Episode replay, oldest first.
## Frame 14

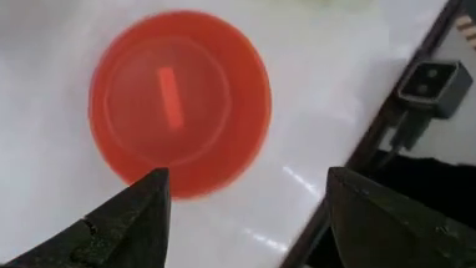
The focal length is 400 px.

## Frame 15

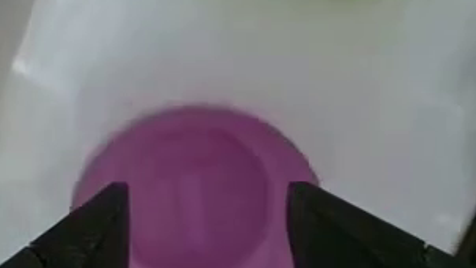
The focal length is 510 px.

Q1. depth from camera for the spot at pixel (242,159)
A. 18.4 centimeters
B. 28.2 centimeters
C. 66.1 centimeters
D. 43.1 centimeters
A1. B

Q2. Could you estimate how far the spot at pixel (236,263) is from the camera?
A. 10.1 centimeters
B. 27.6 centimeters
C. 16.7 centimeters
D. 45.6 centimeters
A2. B

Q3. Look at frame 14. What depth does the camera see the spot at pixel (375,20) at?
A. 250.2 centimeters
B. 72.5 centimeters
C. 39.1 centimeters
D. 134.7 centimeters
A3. C

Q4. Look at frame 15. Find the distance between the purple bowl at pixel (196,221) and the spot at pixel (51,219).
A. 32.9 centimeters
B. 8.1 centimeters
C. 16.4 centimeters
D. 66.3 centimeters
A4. B

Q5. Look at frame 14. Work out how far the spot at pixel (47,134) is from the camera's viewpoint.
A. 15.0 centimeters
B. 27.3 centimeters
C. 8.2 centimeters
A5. B

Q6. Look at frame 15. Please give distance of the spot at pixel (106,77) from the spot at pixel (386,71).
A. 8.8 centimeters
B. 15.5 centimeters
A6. B

